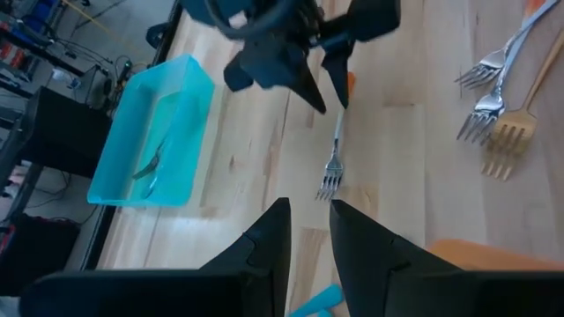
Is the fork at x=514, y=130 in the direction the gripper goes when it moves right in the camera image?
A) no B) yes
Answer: B
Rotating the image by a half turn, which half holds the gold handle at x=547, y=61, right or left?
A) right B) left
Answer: B
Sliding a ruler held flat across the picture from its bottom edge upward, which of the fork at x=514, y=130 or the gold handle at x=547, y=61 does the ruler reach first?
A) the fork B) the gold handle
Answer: A
